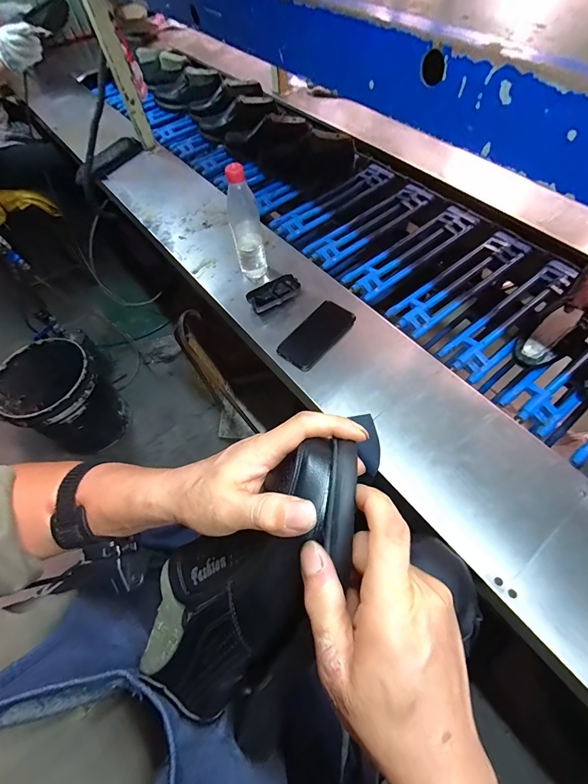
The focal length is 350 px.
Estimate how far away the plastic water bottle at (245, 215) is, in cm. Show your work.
Edges: (232, 162), (256, 282)
Real size ≈ 25.1 cm
Size in the image = √((256 - 232)² + (282 - 162)²) = 122 px
Distance from the camera = focal length × real size / size in the image = 350 × 25.1 / 122 = 72.0 cm
